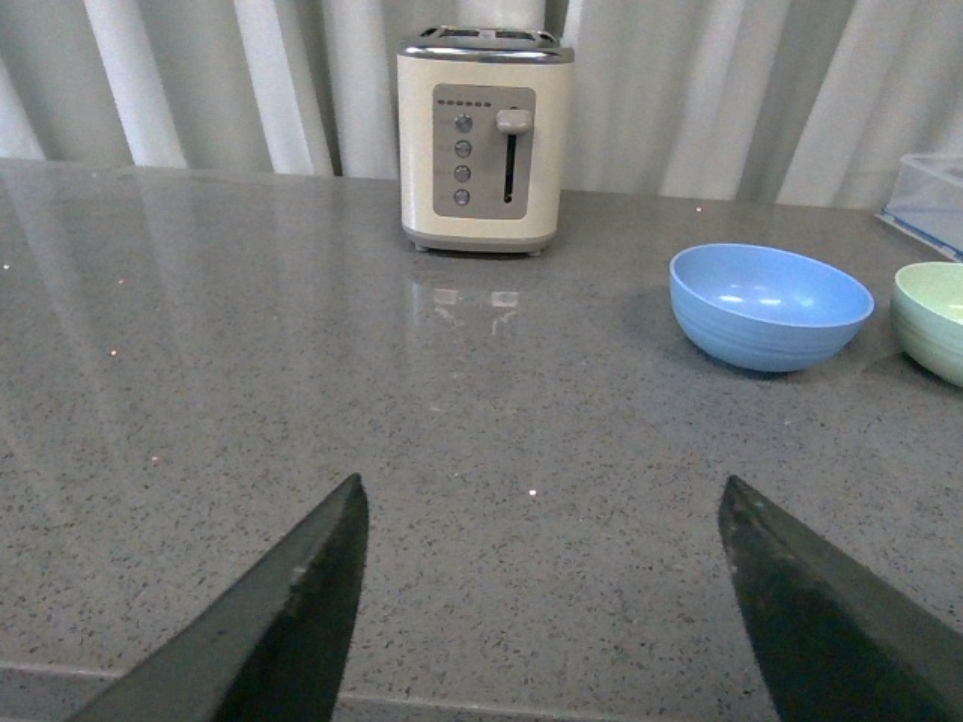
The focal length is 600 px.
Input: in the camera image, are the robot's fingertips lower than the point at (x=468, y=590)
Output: No.
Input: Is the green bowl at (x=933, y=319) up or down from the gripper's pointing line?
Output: Move down.
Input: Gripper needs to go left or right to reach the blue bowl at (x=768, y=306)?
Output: Hmm, right.
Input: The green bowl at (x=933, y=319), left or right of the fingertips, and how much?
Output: Around 11.2 in to the right.
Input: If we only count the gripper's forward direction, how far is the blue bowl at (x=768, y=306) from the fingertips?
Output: I'd say 14.0 in.
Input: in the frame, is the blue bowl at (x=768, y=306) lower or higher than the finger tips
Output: In the frame, the blue bowl at (x=768, y=306) appears higher than the finger tips.
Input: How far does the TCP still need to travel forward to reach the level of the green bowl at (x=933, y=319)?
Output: Approximately 10.7 in.
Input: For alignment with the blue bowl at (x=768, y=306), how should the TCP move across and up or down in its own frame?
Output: Move the gripper 8.6 in to the right and 4.8 in down.
